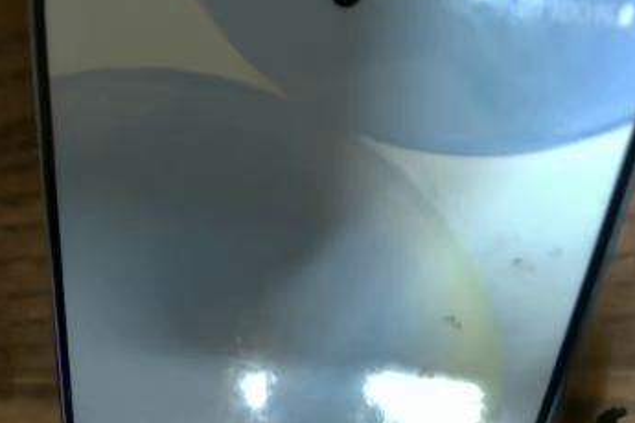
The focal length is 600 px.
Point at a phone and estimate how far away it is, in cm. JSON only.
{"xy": [345, 111], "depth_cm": 7.6}
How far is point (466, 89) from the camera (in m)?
0.074
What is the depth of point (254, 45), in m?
0.074
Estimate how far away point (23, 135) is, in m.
0.087
